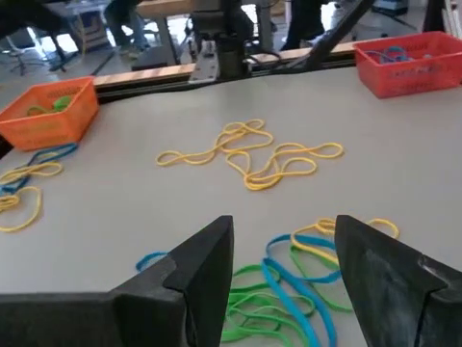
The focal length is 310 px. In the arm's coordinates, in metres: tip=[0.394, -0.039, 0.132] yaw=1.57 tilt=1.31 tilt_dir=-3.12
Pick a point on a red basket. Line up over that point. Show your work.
Red basket: at (397, 82)
Where the gripper would land: below the picture
Gap right in the picture ~ 0.189 m
Gap up in the picture ~ 0.373 m
Picture right, in the arm's axes = (cos(yaw), sin(yaw)) = (cos(1.57), sin(1.57)) = (0.001, 1.000)
Picture up, in the arm's axes = (-sin(yaw), cos(yaw)) = (-1.000, 0.001)
Move = gap right * picture right + gap up * picture up = 0.189 * (0.001, 1.000) + 0.373 * (-1.000, 0.001) = (-0.373, 0.189) m
Goal = tip + move = (0.394, -0.039) + (-0.373, 0.189) = (0.021, 0.150) m
Length of the move = sqrt((-0.373)**2 + 0.189**2) = 0.418 m
Lined up before moving (within 0.02 m)? 0.418 >= 0.02, so no
